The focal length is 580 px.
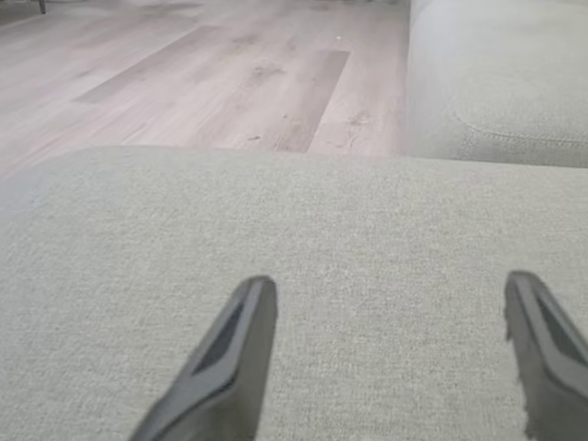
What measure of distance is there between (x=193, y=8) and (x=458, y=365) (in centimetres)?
324.4

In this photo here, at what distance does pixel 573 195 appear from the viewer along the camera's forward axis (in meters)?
0.417

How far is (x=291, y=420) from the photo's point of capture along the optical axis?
9.55 inches

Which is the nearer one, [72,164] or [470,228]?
[470,228]

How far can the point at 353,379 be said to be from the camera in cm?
25.9

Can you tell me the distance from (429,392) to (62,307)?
19.4 cm

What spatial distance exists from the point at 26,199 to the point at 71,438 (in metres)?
0.249

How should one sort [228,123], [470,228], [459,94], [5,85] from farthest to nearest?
1. [5,85]
2. [228,123]
3. [459,94]
4. [470,228]

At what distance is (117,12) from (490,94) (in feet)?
8.884

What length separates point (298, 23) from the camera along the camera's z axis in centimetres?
299.5

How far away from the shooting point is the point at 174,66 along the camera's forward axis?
7.131 feet

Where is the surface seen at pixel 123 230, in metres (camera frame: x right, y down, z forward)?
(-0.106, 0.007, 0.389)

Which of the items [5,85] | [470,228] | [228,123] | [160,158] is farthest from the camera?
[5,85]

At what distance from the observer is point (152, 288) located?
12.87 inches

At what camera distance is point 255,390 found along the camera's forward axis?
8.9 cm

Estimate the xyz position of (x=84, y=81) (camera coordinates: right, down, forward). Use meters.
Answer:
(-0.665, -0.449, 2.002)

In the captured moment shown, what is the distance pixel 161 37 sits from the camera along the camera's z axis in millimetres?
2618

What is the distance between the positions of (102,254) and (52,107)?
154.5 cm

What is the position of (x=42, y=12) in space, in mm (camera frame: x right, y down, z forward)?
(-1195, -999, 3005)

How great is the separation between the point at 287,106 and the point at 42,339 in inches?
61.99

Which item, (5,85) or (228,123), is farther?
(5,85)

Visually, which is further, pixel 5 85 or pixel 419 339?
pixel 5 85

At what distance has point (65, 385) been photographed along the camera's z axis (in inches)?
10.61
